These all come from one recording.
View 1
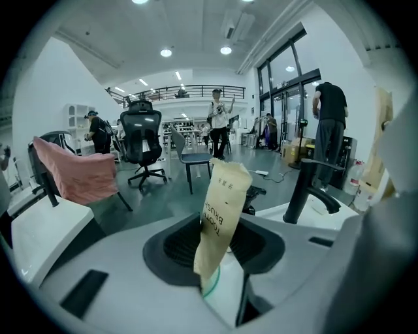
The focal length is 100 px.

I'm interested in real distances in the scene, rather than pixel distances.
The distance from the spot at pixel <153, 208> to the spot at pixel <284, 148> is 3.22 m.
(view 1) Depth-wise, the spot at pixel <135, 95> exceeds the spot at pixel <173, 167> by 2.42 m.
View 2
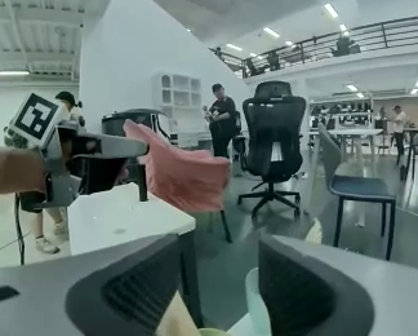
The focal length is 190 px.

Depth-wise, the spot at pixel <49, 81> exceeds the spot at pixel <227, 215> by 1.82 m.
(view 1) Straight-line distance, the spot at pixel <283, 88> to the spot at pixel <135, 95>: 7.76 m.
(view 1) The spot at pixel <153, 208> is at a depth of 0.88 m.
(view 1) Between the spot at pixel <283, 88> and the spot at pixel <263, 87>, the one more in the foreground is the spot at pixel <283, 88>.
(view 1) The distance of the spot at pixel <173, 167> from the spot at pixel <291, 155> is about 2.93 m.
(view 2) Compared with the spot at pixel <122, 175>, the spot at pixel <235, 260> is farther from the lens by 0.85 m.
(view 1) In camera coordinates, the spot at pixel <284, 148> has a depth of 2.41 m.
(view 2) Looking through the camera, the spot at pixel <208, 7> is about 5.75 m away.
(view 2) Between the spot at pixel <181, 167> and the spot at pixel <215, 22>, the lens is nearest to the spot at pixel <181, 167>.
